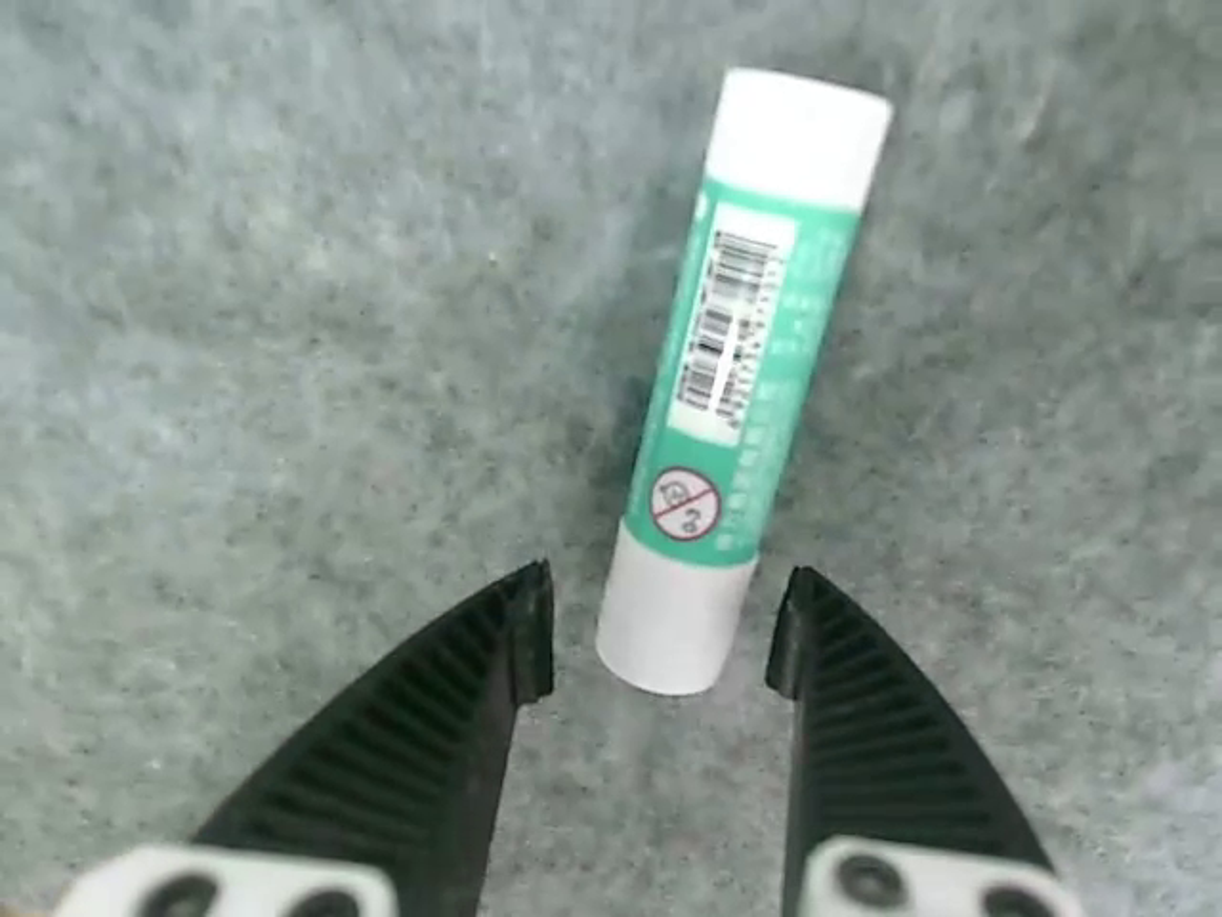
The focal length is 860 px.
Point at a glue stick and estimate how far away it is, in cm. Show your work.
Pixel: (743, 365)
Endpoints: (639, 686), (812, 80)
Size in the image = sqrt((812 - 639)^2 + (686 - 80)^2) = 630 px
Physical size: about 8.8 cm
Depth = focal length * physical size / size in the image = 860 * 8.8 / 630 = 12.0 cm
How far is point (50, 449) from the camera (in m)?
0.132
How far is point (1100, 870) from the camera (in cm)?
16.5
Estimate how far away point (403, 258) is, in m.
0.122
